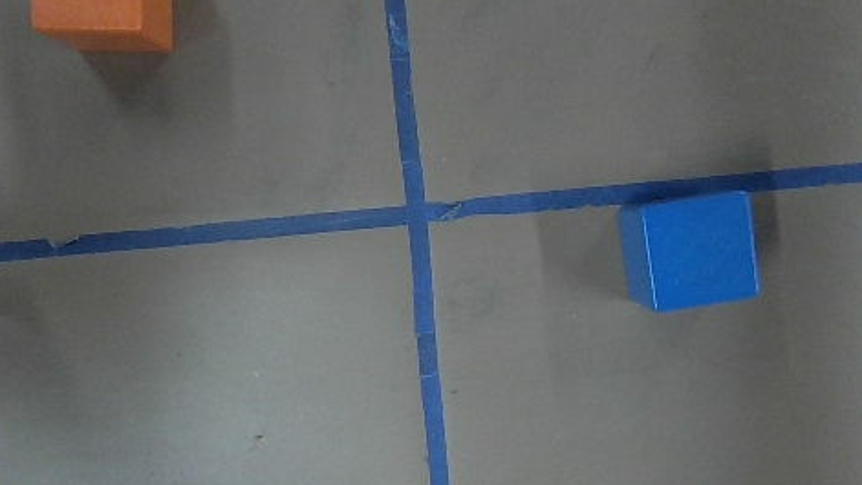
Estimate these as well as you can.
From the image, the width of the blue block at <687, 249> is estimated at 0.059 m.
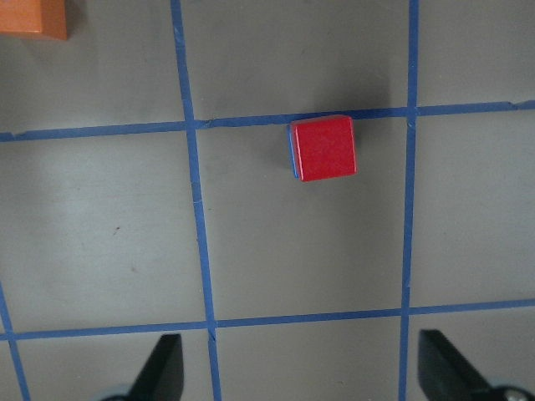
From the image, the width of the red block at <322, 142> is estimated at 0.059 m.
